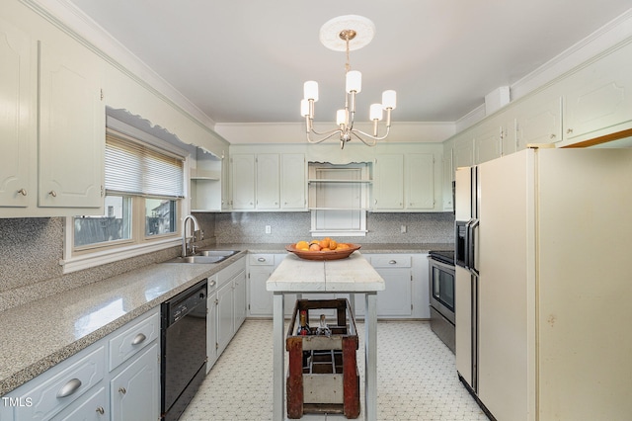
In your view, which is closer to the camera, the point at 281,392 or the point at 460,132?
the point at 281,392

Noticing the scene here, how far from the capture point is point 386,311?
3594mm

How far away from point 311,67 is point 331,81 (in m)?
0.33

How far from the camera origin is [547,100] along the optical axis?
208 centimetres

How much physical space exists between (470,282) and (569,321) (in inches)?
24.3

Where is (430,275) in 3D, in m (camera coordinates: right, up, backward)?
(1.35, -0.77, -3.46)

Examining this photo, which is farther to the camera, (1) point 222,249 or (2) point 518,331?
(1) point 222,249

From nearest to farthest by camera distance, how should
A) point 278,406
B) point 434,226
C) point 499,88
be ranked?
1. point 278,406
2. point 499,88
3. point 434,226

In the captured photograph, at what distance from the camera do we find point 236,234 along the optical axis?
4137mm

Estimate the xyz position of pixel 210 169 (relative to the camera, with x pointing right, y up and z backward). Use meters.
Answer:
(-1.32, 0.52, -3.68)

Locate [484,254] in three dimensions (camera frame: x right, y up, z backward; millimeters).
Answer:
(1114, -291, -1935)

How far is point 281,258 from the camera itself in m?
3.52

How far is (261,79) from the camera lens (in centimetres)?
269

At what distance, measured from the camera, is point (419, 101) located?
129 inches

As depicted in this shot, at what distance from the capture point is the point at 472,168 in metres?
2.11

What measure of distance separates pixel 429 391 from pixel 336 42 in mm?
2609

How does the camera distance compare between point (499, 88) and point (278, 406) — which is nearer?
point (278, 406)

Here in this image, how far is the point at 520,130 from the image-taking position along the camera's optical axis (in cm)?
238

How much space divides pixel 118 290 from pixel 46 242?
1.53 ft

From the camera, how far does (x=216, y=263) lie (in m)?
2.63

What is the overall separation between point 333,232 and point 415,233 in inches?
44.9

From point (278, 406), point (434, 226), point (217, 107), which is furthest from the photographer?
point (434, 226)

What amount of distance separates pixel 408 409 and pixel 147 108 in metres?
2.74
